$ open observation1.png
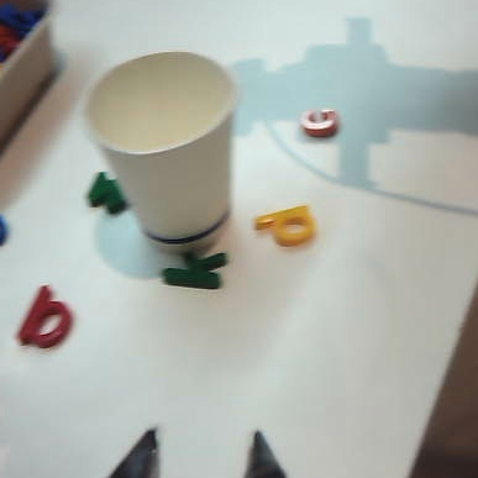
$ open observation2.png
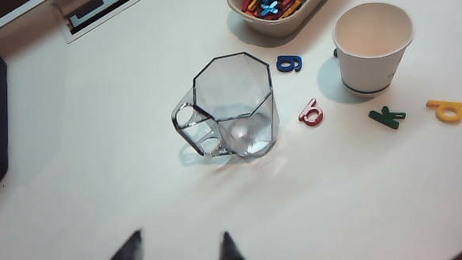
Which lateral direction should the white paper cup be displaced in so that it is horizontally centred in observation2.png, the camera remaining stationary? Left.
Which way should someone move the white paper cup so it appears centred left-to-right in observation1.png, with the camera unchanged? Right.
